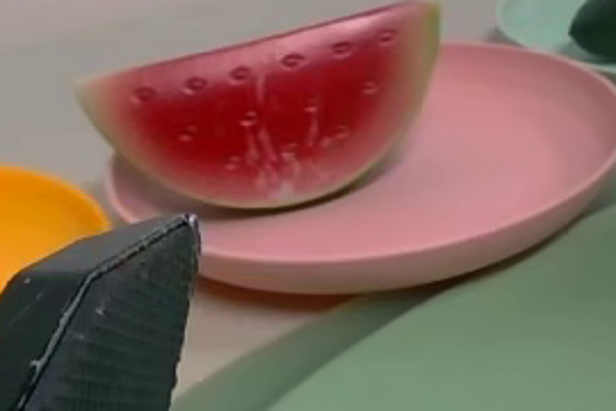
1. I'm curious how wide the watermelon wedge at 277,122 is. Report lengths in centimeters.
I'd say 6.0 cm.
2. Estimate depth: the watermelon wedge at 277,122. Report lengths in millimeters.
Roughly 318 mm.
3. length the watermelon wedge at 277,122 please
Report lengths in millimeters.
Somewhere around 111 mm.
